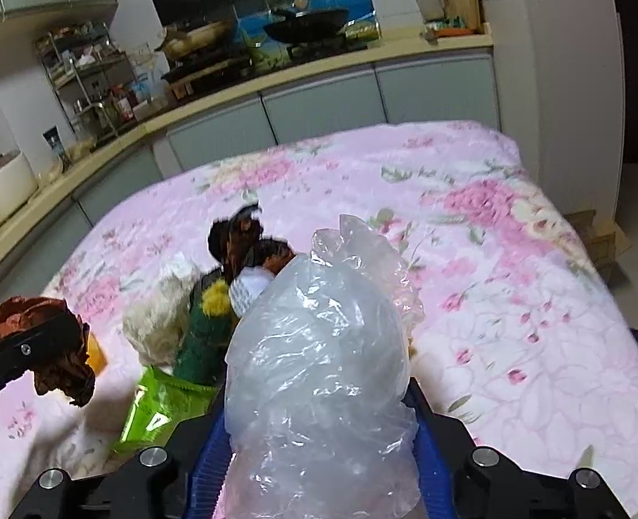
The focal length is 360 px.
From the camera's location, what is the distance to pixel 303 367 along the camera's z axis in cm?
8.9

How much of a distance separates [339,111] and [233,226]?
957 millimetres

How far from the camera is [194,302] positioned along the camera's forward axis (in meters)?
0.207

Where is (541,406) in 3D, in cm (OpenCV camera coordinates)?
(10.5, 6.6, 13.6)

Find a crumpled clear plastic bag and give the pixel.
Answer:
[324, 384]

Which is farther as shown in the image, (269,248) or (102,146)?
(102,146)

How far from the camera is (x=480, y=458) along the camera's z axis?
68 mm

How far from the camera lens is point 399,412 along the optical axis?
0.297 feet

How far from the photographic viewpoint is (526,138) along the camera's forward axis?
88.1 cm

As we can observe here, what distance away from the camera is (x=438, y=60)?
3.101 ft

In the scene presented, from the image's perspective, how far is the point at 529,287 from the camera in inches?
7.77

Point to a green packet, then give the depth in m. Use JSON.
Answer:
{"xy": [152, 406], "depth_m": 0.158}

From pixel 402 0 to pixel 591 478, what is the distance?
1712 mm

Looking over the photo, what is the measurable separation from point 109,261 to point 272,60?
4.265ft

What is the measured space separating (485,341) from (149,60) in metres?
1.835

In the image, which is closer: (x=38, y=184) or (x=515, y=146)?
(x=515, y=146)

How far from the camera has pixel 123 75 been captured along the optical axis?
138.1cm

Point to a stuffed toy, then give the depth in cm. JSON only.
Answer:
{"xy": [205, 325], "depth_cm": 19.2}

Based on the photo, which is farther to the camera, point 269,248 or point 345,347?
point 269,248

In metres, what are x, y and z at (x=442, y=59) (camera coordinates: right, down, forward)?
(0.372, -0.622, 0.941)
